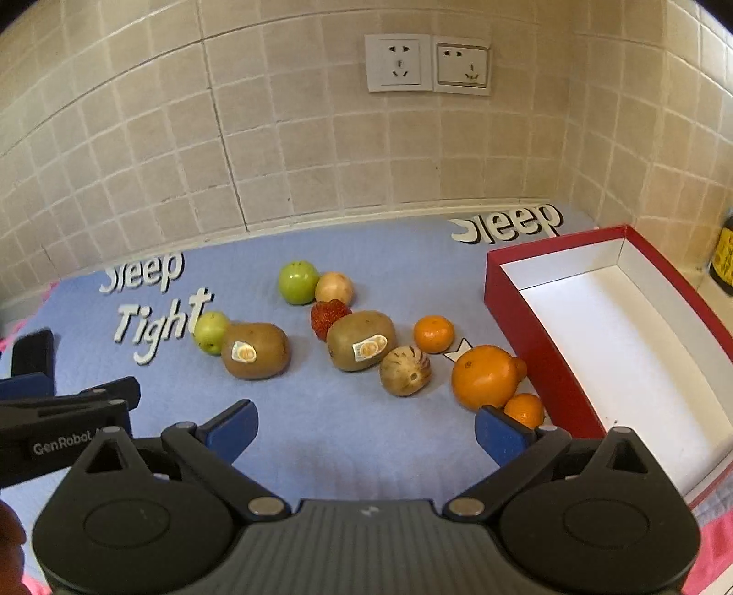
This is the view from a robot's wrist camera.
the spot at pixel x=218, y=368 depth (from camera) (mm) = 335
which nearer the fruits at x=361, y=341 or the red box at x=541, y=338 = red box
deeper object, the spot at pixel x=436, y=461 vs the spot at pixel x=512, y=63 = spot at pixel x=512, y=63
